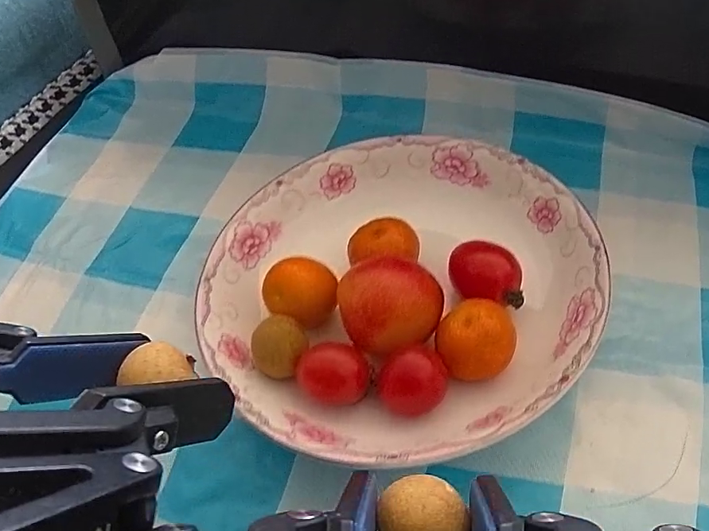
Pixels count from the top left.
Prompt: I'm trying to figure out the layout here. Is the small yellow-green fruit seen at x=154, y=362 on the left or the right of the red cherry tomato seen at x=481, y=269 in the photo?
Response: Left.

Prompt: is a 0.03m opening between the fingers wide enough for the larger orange-red fruit seen at x=388, y=298? Return a boolean.
Response: False

Prompt: what move in the camera's directions, left/right, up/down and forward/back, gets the larger orange-red fruit seen at x=388, y=298 to where the small yellow-green fruit seen at x=154, y=362 is? Measure in m. Roughly is fine.
Response: 0.07m to the left; 0.02m down; 0.07m back.

Prompt: As seen in the frame, should the red cherry tomato seen at x=481, y=269 be carried up or down to reach the small yellow-green fruit seen at x=154, y=362?
Response: Down.

